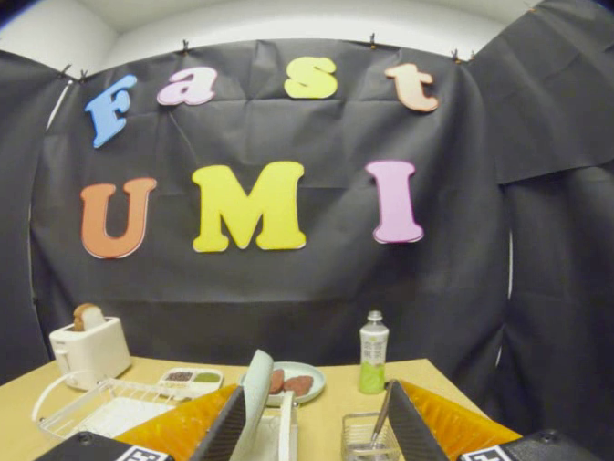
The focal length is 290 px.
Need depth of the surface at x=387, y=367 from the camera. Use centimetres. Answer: 69.9 centimetres from the camera.
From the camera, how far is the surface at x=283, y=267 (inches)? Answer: I'd say 34.7 inches.
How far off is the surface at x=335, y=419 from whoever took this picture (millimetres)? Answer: About 430 millimetres from the camera.
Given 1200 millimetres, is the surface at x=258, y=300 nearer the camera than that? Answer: yes
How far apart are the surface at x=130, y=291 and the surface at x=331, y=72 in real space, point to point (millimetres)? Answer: My estimate is 1139 millimetres.
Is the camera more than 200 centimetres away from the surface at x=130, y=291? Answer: no
